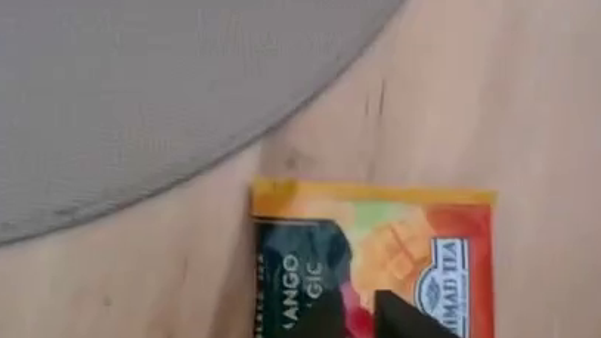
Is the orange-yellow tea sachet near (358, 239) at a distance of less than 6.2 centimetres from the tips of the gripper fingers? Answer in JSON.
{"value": true}

